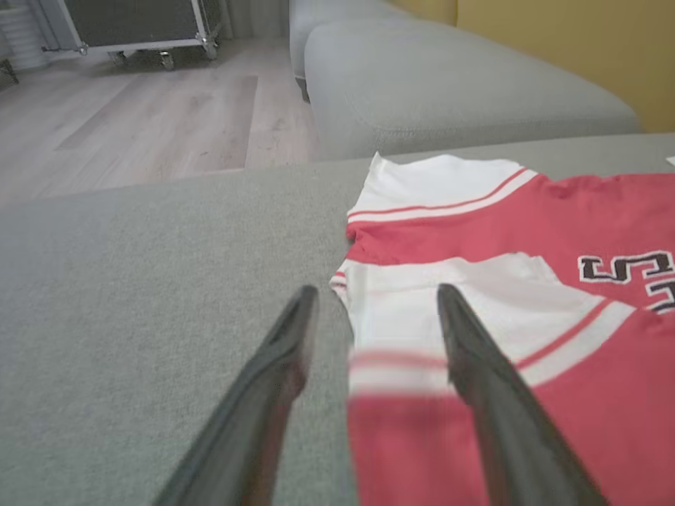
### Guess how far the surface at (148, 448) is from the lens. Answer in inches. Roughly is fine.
It's roughly 6 inches from the lens.

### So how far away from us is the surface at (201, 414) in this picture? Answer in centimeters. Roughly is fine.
Depth: 16 centimeters.

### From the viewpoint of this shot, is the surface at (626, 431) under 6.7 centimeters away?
No.

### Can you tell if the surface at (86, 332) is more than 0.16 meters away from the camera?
Yes.

